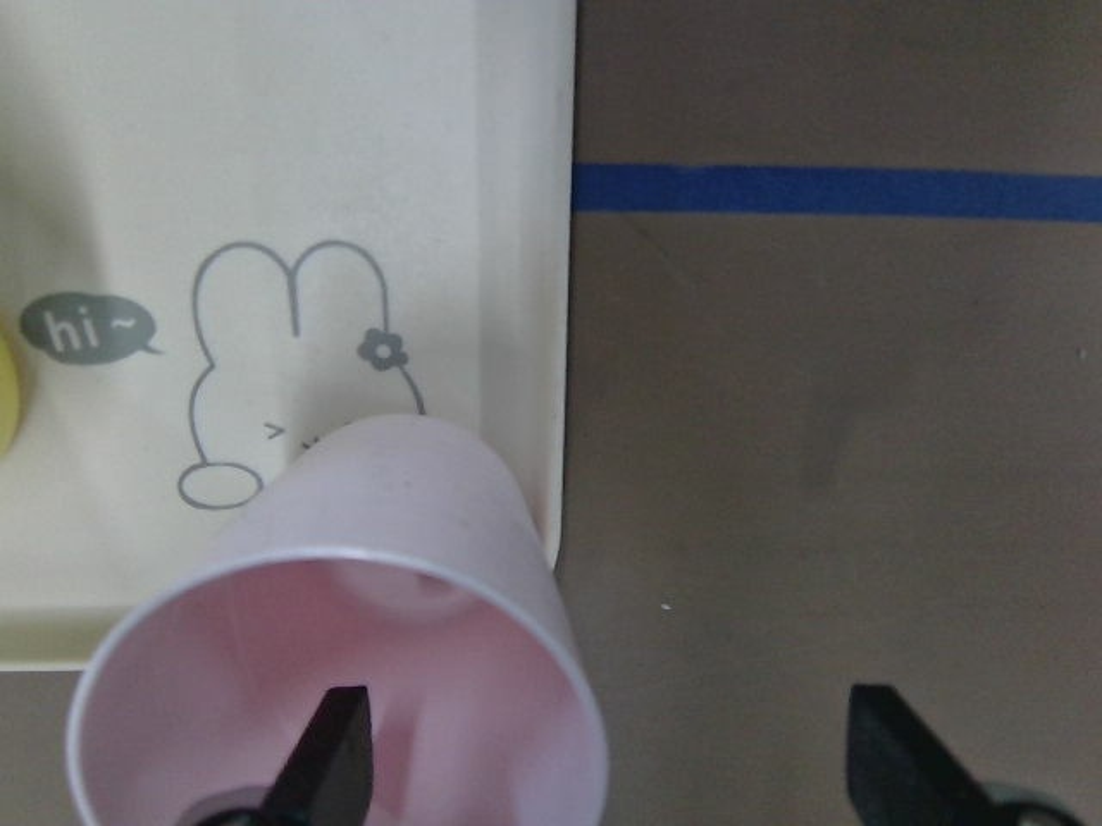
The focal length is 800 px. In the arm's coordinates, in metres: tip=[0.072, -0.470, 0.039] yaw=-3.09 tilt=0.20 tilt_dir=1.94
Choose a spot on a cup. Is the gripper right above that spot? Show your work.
Cup: pixel (469, 704)
Where the gripper would land: (592, 584)
Gap right in the image ≈ -0.030 m
Gap up in the image ≈ -0.004 m
Image right, in the arm's axes = (cos(yaw), sin(yaw)) = (cos(-3.09), sin(-3.09)) = (-0.999, -0.052)
Image up, in the arm's axes = (-sin(yaw), cos(yaw)) = (0.052, -0.999)
Move = gap right × image right + gap up × image up = -0.030 × (-0.999, -0.052) + (-0.004) × (0.052, -0.999) = (0.030, 0.006) m
Goal = tip + move = (0.072, -0.470) + (0.030, 0.006) = (0.102, -0.464) m
Distance to move = √(0.030² + 0.006²) = 0.031 m
Lined up (within 0.02 m)? 0.031 ≥ 0.02, so no
